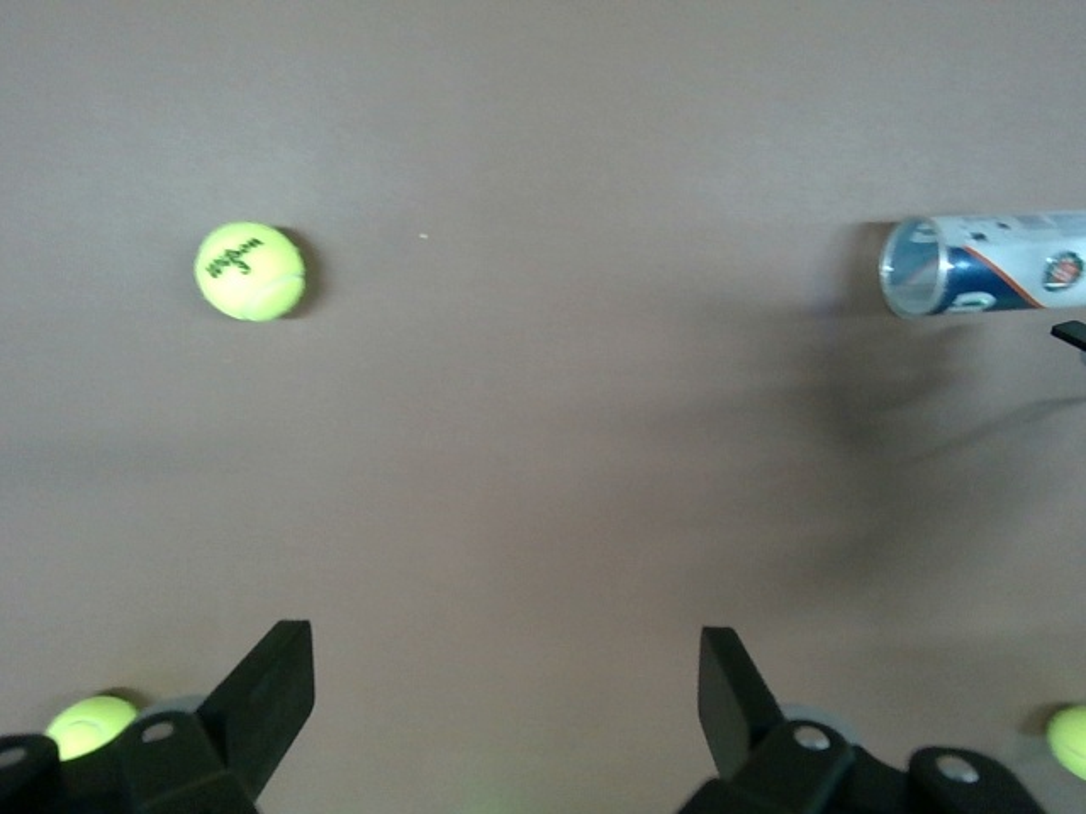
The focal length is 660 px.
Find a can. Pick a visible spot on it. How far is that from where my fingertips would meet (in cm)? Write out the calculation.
Where the fingertips would meet: at (507, 662), depth ≈ 16.4 cm
Can: at (991, 263), depth ≈ 45.9 cm
Forward = object depth − fingertip depth = 45.9 − 16.4 = 29.5 cm
Right of the fingertips ≈ 32.3 cm
Down from the fingertips ≈ -16.8 cm
Straight-line distance = √(forward² + right² + down²) = √(29.5² + 32.3² + (-16.8)²) = 46.9 cm
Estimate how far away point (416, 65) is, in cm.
46.9
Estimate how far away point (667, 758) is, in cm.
63.8
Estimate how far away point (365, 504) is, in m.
0.548
